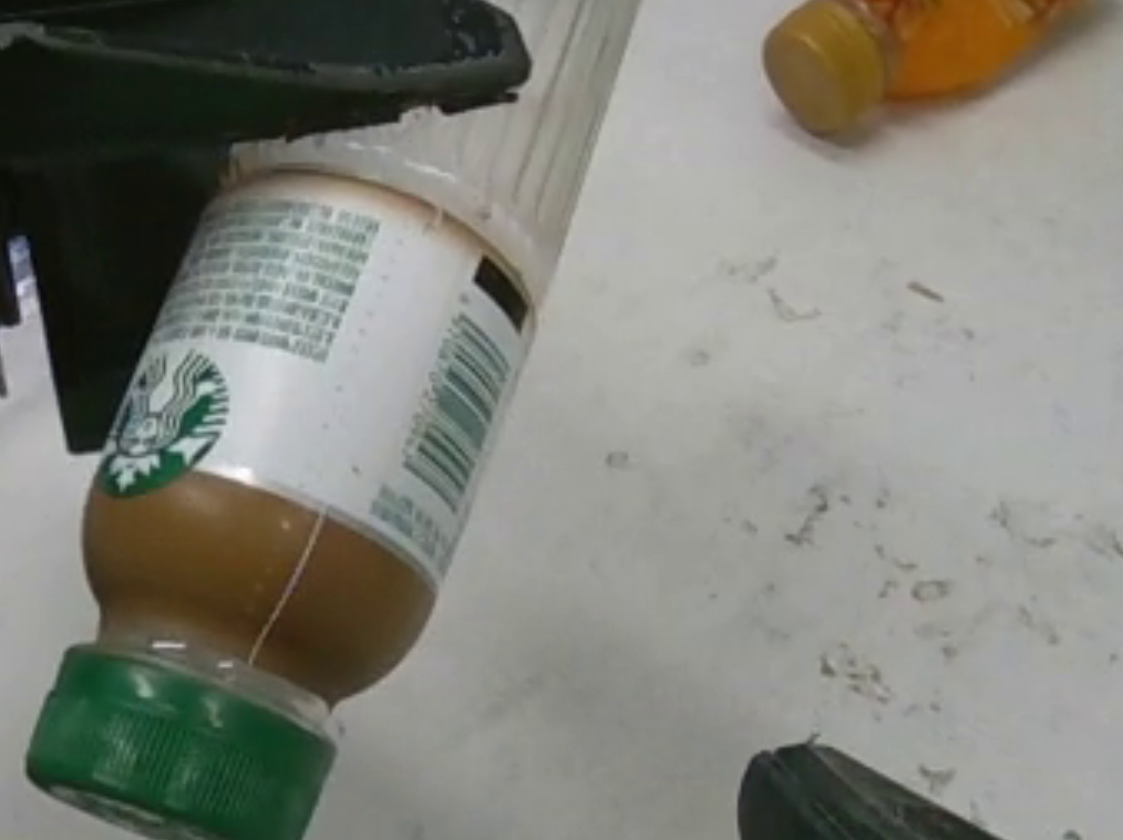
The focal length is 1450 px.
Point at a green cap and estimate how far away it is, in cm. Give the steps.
Position in the image: (164, 752)
Edges: (46, 707), (312, 810)
Size in the image = √((312 − 46)² + (810 − 707)²) = 285 px
True size ≈ 3.7 cm
Distance from the camera = focal length × true size / size in the image = 1450 × 3.7 / 285 = 18.8 cm
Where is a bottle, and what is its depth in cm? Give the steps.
Position in the image: (330, 363)
Edges: (188, 255), (513, 381)
Size in the image = √((513 − 188)² + (381 − 255)²) = 349 px
True size ≈ 4.9 cm
Distance from the camera = focal length × true size / size in the image = 1450 × 4.9 / 349 = 20.4 cm
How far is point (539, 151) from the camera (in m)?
0.214
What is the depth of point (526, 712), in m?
0.391
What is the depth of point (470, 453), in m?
0.202
